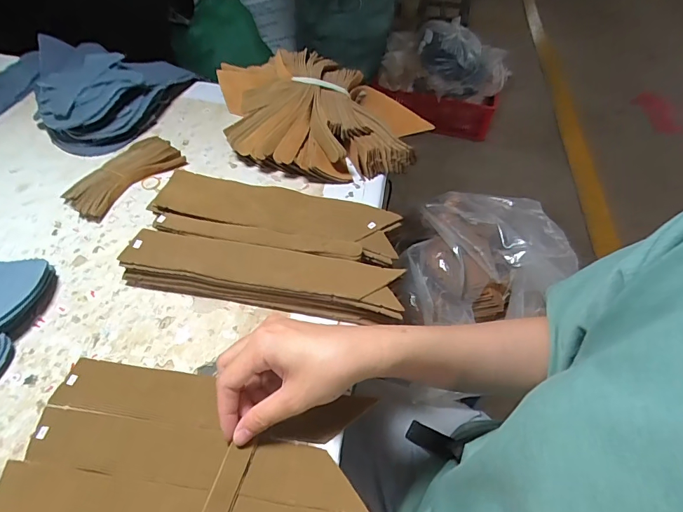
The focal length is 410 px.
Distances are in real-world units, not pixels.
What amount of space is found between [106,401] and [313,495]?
0.173m

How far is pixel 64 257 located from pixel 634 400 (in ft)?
1.495

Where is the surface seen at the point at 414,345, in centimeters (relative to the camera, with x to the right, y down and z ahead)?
(5.3, 6.5, 29.8)

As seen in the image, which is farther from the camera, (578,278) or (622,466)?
(578,278)

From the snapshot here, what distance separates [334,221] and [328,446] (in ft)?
0.642

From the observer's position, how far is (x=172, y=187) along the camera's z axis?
0.416 m

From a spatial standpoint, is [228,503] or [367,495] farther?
[367,495]

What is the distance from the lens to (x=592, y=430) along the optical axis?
180 mm

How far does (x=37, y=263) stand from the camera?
361 millimetres

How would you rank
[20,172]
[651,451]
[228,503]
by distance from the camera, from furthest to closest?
1. [20,172]
2. [228,503]
3. [651,451]

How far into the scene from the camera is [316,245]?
37.4 cm

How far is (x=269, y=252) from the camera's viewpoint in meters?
0.370

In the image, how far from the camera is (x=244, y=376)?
0.278 meters

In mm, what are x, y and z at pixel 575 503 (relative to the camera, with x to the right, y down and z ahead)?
(100, 106, 174)

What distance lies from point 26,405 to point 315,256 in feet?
0.821

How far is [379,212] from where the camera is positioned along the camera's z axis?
412 mm

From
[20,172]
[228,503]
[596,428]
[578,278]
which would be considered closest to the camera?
[596,428]

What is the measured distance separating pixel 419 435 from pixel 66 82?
1.950ft

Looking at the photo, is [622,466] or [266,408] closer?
[622,466]

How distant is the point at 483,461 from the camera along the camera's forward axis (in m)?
0.234

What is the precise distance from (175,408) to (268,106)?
34.1 cm

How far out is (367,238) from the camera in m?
0.390

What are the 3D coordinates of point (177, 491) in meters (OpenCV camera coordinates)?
(-0.112, 0.160, 0.277)
